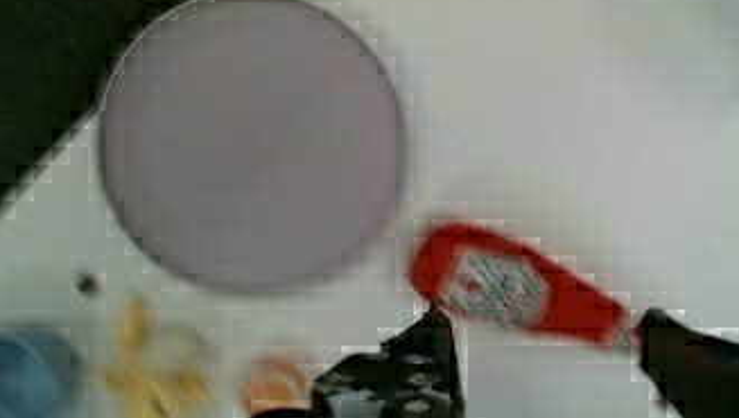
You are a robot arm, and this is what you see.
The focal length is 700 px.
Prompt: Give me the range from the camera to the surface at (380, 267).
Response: 58.0 cm.

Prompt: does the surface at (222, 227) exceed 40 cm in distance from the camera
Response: Yes.

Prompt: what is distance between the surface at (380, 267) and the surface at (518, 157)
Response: 14.9 cm.

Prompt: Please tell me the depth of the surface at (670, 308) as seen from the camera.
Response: 57.2 cm.

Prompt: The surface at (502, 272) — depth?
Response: 56.0 cm.

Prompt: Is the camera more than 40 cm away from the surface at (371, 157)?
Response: Yes.

